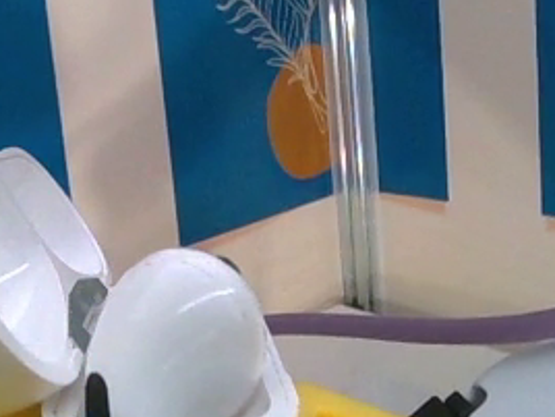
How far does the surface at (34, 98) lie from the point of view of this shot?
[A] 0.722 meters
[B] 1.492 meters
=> A
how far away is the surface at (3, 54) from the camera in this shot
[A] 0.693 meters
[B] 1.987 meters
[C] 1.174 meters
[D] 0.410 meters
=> A
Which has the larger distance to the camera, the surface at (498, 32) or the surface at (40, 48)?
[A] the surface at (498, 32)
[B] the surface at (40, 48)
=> A
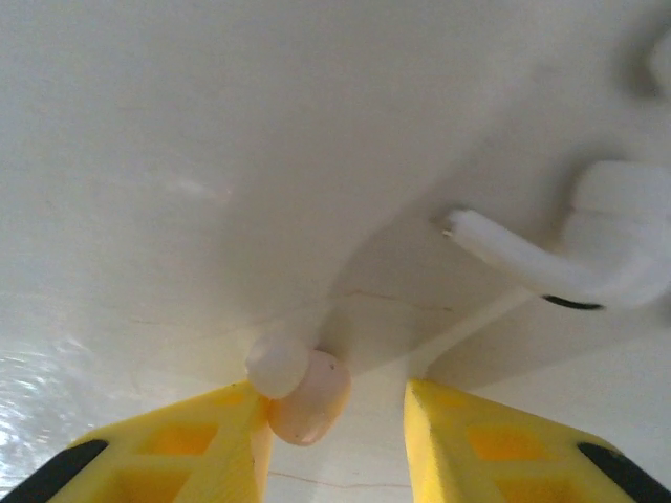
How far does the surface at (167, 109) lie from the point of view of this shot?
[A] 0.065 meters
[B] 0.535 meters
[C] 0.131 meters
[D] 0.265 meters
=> A
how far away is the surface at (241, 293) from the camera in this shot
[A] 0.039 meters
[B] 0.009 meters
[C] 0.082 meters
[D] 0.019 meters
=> C
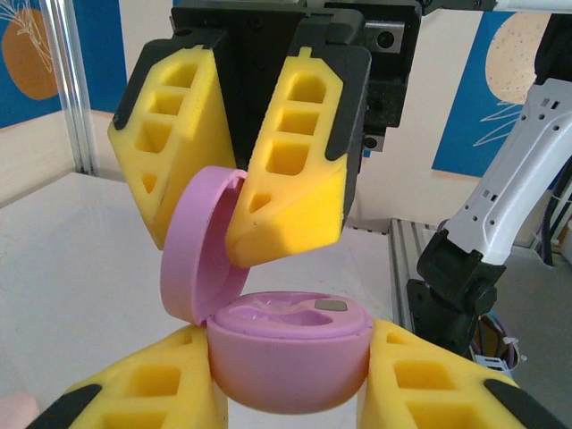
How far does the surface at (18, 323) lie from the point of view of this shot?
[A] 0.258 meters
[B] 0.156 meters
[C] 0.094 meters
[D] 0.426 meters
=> D
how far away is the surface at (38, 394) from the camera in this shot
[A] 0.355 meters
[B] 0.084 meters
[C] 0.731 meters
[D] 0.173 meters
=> A
